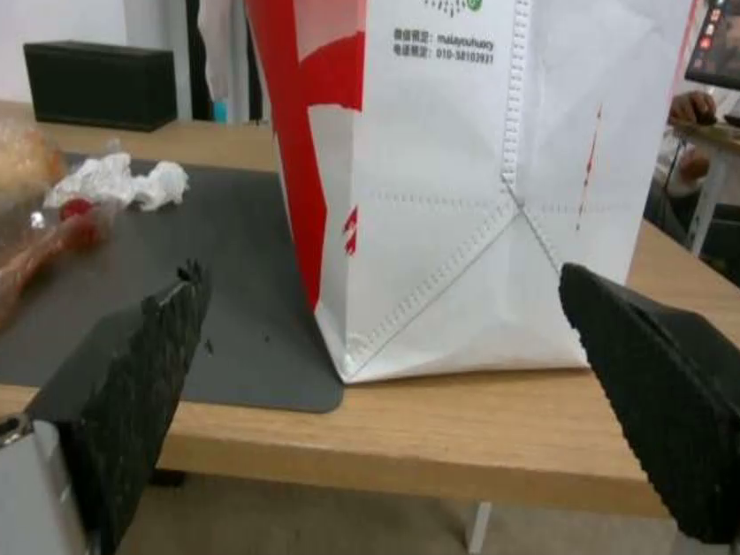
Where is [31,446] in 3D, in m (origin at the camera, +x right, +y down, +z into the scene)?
(-0.055, 0.021, 0.067)

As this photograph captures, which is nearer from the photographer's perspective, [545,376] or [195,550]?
[545,376]

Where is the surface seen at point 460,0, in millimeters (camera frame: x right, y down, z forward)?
(50, -114, 238)

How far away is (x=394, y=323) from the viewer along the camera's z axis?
0.277 metres

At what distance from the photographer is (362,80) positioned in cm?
24.3

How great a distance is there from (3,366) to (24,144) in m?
0.255

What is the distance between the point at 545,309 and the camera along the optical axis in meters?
0.290

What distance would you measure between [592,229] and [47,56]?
830mm

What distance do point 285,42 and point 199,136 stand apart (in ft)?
1.742

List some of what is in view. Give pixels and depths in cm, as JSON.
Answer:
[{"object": "bag", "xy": [479, 163], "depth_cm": 25.8}]

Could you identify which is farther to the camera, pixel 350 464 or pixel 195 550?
pixel 195 550

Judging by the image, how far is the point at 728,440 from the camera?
0.241ft

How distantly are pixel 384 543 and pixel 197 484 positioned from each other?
0.524 m

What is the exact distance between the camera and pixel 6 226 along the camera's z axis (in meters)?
0.399

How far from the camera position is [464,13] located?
240 mm

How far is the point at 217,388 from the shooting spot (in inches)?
11.15

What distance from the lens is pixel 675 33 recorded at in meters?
0.263

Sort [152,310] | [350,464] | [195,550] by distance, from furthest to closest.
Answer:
[195,550]
[350,464]
[152,310]
